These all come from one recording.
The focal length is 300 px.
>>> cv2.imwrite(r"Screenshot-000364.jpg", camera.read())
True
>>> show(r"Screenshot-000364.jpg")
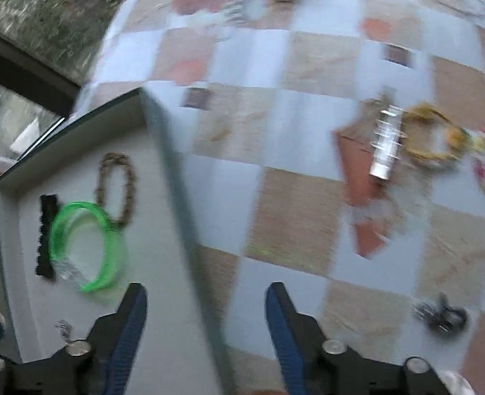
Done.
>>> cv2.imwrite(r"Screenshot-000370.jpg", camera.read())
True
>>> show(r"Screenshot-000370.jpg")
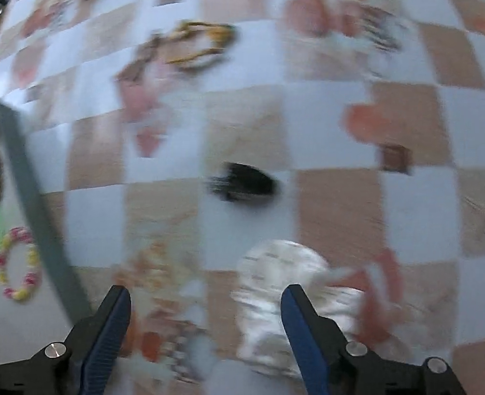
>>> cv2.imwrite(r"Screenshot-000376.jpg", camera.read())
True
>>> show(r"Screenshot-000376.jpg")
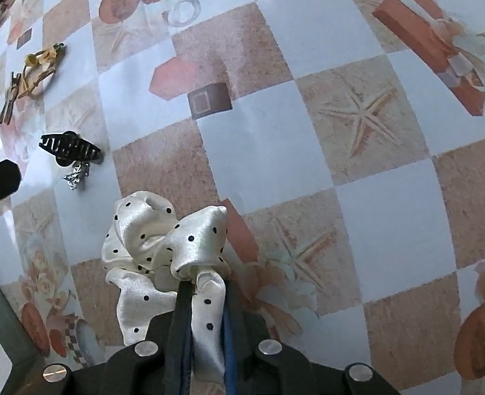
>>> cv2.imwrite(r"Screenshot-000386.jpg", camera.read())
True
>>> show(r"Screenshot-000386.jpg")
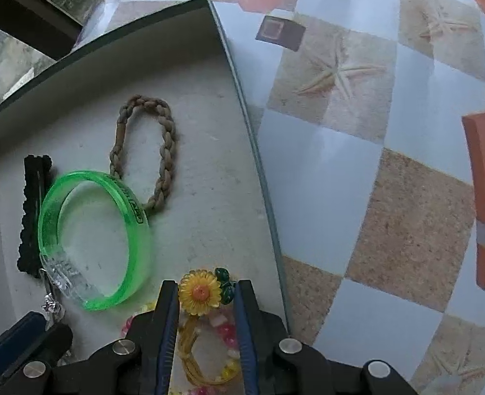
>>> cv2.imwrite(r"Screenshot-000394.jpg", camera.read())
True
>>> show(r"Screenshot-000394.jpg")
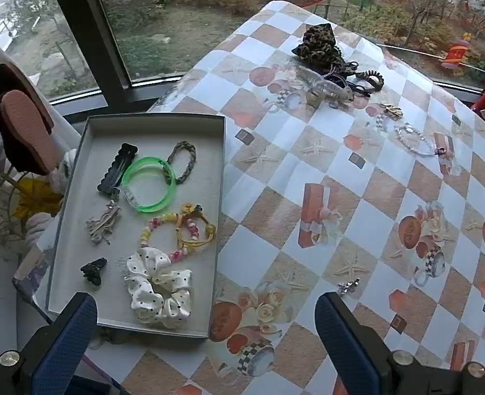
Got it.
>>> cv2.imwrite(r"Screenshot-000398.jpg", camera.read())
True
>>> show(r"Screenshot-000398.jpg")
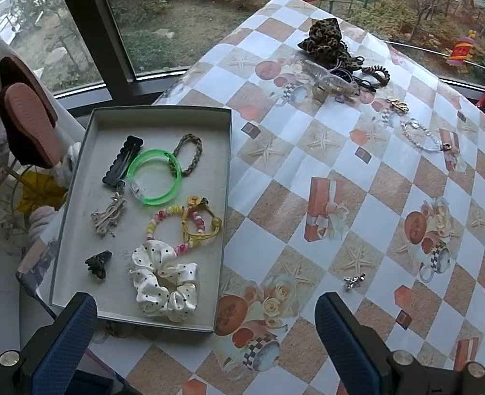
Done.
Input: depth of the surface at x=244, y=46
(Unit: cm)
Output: 50.9 centimeters
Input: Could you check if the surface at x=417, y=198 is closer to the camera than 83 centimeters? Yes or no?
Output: Yes
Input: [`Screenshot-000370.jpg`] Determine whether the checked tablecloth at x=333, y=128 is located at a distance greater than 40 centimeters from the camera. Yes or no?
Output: No
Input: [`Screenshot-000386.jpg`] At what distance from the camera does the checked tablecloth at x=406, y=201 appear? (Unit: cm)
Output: 13.3 centimeters
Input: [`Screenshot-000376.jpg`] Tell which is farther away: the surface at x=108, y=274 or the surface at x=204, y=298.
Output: The surface at x=108, y=274
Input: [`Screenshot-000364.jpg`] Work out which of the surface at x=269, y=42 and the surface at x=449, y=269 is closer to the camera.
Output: The surface at x=449, y=269
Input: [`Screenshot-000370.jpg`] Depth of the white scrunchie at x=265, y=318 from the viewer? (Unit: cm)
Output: 16.0 centimeters
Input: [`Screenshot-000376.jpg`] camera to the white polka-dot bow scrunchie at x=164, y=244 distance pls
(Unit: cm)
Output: 12.1 centimeters
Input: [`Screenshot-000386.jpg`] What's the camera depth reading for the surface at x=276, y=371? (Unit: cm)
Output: 6.9 centimeters
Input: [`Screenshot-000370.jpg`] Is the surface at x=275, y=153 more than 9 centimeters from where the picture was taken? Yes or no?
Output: Yes
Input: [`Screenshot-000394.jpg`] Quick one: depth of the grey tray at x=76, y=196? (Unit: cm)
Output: 38.2 centimeters
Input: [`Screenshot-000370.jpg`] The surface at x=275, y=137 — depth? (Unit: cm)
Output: 20.7 centimeters
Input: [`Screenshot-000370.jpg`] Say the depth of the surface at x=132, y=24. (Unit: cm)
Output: 24.5 centimeters
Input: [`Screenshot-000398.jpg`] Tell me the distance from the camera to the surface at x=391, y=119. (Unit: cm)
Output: 47.0 centimeters
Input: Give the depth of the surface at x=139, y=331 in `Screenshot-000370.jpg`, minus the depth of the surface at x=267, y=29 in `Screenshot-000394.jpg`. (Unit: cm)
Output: -34.9 centimeters
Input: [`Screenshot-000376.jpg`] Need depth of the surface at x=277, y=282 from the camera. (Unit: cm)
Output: 16.1 centimeters
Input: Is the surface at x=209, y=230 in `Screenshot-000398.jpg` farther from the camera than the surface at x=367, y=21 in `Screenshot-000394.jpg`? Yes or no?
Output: No
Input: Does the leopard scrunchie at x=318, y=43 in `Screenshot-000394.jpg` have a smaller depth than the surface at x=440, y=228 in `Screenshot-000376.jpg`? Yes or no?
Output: No
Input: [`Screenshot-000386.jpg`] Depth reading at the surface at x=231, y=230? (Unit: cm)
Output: 14.2 centimeters
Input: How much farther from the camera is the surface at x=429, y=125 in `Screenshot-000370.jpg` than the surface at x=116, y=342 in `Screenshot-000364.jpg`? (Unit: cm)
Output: 11.5 centimeters
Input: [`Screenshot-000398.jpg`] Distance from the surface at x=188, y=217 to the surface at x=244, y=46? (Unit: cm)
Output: 34.4 centimeters
